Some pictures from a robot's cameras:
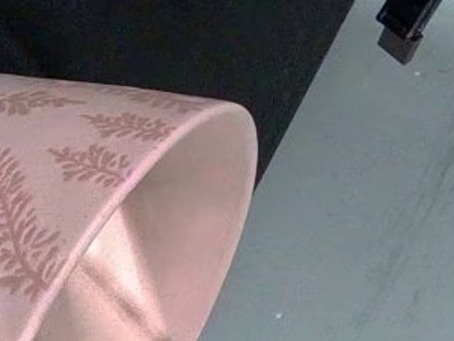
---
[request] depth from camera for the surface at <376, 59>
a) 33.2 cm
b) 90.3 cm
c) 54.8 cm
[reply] b)
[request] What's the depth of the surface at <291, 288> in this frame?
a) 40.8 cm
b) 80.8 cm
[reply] b)
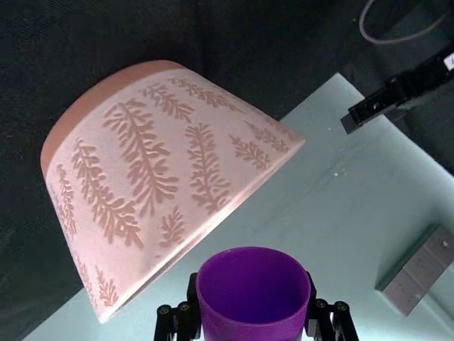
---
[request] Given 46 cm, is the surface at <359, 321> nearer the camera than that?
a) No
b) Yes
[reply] a)
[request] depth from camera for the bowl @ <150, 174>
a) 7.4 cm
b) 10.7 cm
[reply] b)
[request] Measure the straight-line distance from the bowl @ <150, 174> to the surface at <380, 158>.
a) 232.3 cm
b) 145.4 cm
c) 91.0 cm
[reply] c)
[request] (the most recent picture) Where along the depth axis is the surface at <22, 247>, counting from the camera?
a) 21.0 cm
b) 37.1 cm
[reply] a)
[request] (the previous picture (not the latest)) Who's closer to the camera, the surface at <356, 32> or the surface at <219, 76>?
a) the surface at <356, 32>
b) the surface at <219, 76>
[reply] b)
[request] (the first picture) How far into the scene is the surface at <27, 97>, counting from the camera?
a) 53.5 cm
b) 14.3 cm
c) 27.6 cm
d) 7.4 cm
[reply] b)
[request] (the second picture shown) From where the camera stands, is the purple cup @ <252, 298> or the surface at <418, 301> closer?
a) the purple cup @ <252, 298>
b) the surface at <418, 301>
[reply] a)
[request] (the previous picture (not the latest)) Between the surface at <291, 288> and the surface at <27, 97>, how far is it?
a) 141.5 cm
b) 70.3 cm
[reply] b)
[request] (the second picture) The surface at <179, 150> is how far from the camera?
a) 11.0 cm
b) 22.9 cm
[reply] a)
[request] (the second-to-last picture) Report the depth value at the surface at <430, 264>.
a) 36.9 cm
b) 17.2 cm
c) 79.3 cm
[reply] c)
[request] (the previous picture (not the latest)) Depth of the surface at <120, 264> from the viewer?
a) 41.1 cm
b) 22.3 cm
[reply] b)
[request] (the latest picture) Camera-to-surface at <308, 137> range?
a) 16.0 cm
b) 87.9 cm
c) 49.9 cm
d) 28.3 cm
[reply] b)
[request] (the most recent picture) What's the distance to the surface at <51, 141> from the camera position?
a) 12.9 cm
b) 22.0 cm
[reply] a)
